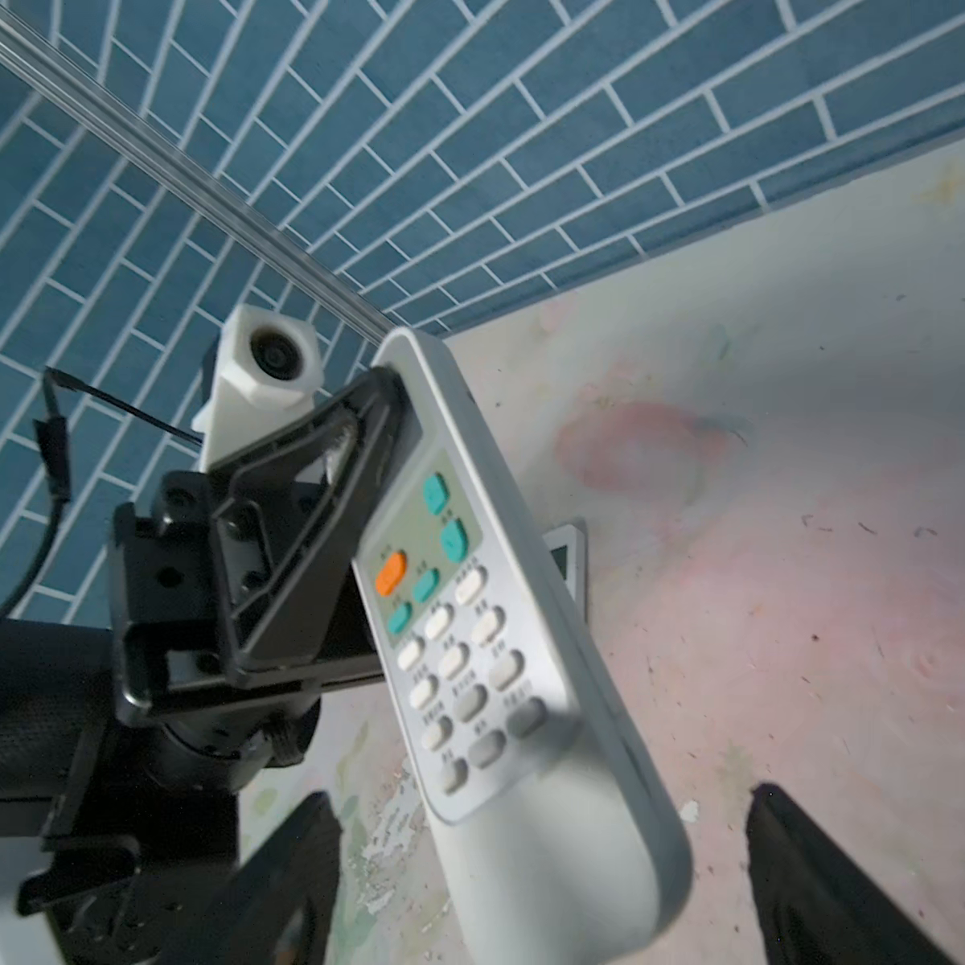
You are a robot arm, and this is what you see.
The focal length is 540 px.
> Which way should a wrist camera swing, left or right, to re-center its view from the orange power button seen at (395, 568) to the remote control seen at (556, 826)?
Right
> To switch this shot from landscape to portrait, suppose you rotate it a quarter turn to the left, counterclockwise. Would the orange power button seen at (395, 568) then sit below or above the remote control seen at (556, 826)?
Below
